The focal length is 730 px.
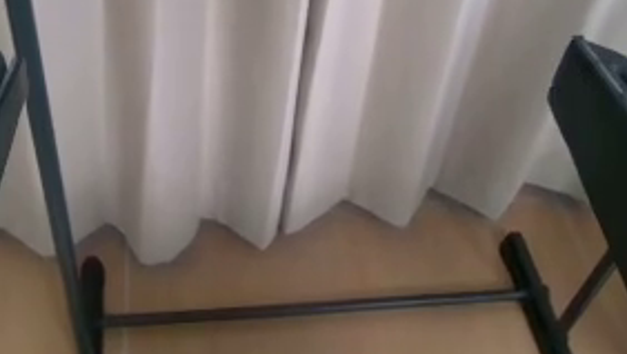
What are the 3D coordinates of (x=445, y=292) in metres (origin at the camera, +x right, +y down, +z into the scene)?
(0.225, 0.198, 1.324)

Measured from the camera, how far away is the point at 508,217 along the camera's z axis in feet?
4.758

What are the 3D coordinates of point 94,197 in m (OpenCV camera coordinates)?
(-0.371, 0.033, 1.201)

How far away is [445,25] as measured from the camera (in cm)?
99.1

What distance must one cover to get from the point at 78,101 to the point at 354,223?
0.594 metres

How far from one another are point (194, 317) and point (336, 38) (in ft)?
1.740

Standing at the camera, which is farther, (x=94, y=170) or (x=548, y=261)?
(x=548, y=261)

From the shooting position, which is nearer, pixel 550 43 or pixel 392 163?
pixel 550 43

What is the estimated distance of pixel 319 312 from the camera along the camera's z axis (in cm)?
125.5

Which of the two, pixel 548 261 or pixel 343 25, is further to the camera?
pixel 548 261

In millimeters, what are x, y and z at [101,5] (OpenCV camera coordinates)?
(-272, -219, 890)

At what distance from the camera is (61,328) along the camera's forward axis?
118.1 centimetres

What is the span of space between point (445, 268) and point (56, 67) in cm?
77.4

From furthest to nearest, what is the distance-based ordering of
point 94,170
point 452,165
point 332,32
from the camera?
point 452,165, point 94,170, point 332,32

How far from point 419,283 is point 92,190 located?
591 mm

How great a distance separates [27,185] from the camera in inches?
44.76

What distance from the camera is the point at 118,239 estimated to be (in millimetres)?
1304

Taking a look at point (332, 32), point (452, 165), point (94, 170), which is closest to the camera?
point (332, 32)

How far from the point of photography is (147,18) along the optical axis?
87.0 cm

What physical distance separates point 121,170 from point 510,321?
70.4cm

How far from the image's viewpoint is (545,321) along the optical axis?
127.2 cm

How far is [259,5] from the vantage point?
0.919 metres

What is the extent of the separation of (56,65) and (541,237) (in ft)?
3.108
